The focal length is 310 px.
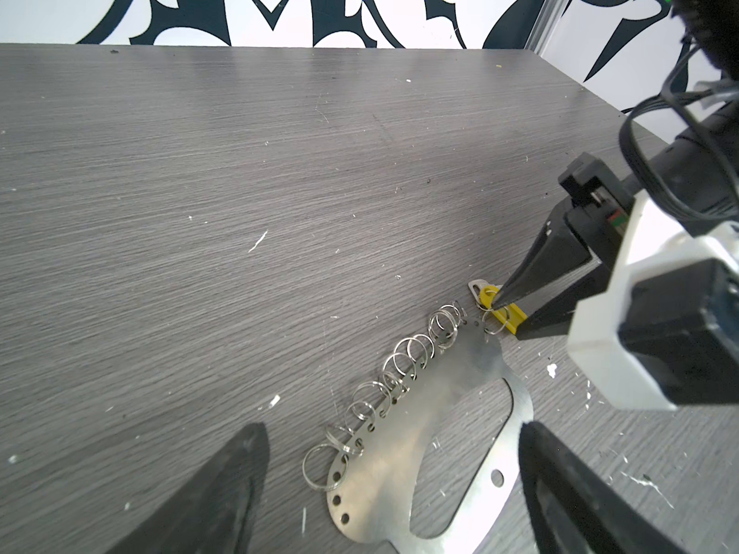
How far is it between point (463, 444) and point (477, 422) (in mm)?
17

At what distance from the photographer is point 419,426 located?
0.624 feet

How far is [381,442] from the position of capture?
183 millimetres

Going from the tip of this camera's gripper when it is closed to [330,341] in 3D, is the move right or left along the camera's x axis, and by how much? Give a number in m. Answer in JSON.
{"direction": "left", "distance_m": 0.031}

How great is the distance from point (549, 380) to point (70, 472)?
0.279m

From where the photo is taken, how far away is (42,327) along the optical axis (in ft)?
0.639

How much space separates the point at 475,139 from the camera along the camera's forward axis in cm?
39.6

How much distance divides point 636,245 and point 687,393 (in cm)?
5.6

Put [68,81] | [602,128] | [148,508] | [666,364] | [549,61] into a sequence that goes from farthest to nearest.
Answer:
[549,61], [602,128], [68,81], [148,508], [666,364]

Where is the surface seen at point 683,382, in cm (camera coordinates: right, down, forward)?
(9.2, 2.9, 8.6)

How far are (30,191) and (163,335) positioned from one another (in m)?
0.163

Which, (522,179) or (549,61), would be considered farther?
(549,61)

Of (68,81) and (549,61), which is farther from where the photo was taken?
(549,61)

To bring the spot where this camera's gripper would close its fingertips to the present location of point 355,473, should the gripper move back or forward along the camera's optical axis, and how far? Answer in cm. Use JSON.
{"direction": "forward", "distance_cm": 7.8}

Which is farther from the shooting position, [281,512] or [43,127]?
[43,127]

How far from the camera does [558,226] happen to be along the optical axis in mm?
167

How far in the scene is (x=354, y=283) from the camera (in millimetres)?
243

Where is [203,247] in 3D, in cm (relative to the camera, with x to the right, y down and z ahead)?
(-12.4, -2.1, 24.1)

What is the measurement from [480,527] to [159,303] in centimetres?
23.0

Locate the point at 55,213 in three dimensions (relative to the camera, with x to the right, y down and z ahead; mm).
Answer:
(-227, -44, 239)

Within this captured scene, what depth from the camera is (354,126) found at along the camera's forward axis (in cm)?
36.7

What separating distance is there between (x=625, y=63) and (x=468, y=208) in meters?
0.576

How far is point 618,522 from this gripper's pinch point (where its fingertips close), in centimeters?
5.7

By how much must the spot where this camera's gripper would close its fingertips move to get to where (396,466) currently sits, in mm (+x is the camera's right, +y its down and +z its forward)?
(11, 52, 82)

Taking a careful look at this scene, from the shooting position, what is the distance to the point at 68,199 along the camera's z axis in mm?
248

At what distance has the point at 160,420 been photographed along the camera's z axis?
17.7 cm

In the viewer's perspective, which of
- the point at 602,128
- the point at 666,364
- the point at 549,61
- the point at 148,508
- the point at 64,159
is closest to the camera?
the point at 666,364
